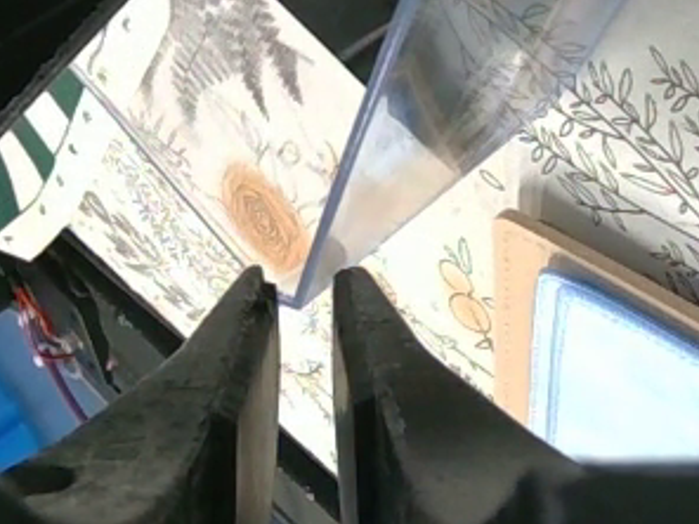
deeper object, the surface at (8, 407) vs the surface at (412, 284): The surface at (8, 407)
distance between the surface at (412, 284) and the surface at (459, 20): 5.9 inches
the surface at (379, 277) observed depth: 10.3 inches
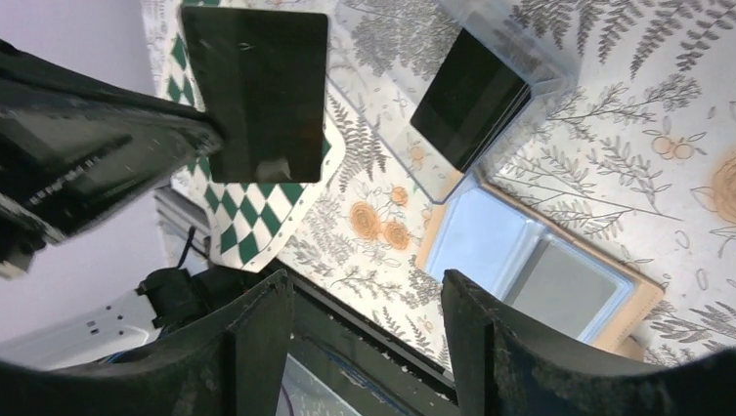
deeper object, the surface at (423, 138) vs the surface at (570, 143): The surface at (423, 138)
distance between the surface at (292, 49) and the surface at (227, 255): 20.7 inches
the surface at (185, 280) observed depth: 22.4 inches
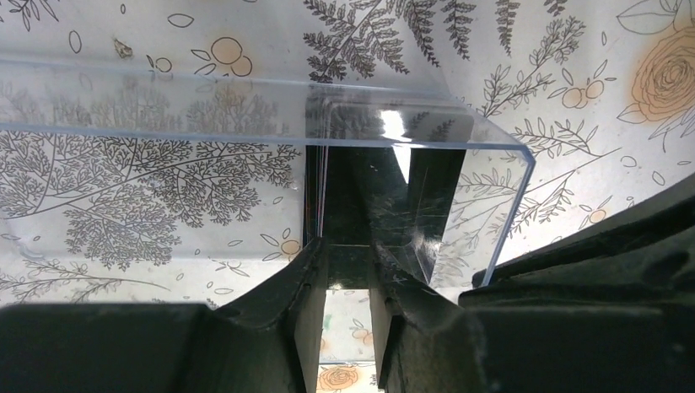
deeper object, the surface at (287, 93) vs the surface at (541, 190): The surface at (541, 190)
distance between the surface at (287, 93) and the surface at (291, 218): 2.5 inches
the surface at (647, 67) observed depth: 6.2 inches
